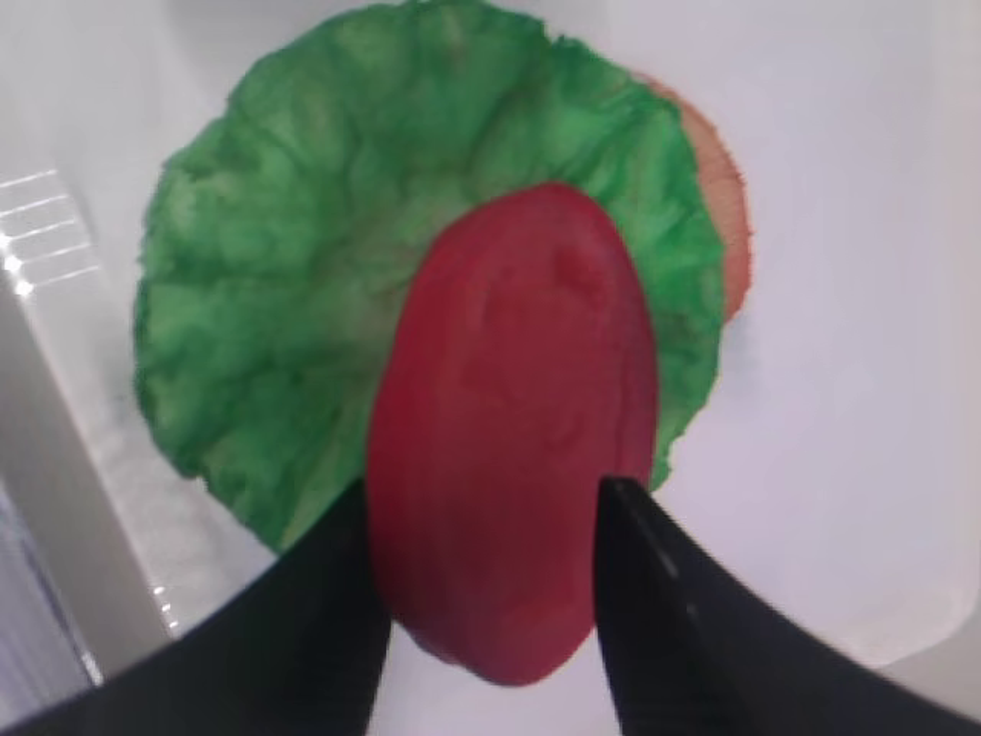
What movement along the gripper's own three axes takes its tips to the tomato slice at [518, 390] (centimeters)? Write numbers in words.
Right by zero centimetres, up by two centimetres, forward by zero centimetres.

